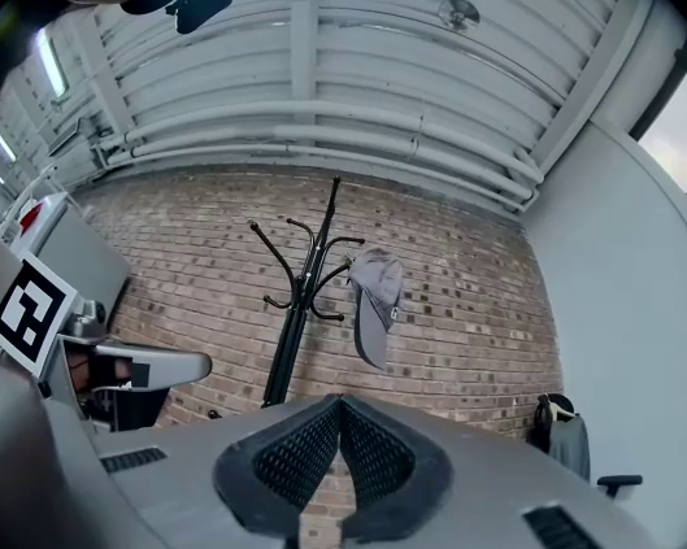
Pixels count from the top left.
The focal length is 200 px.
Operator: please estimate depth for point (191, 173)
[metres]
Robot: 1.288 metres.
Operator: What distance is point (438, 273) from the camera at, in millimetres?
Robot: 997 millimetres.
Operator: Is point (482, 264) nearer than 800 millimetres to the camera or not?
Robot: No.
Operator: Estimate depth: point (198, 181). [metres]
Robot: 1.232 metres.
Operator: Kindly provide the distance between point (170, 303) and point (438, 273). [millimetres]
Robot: 1377 millimetres.
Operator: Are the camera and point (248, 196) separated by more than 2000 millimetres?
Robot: No.
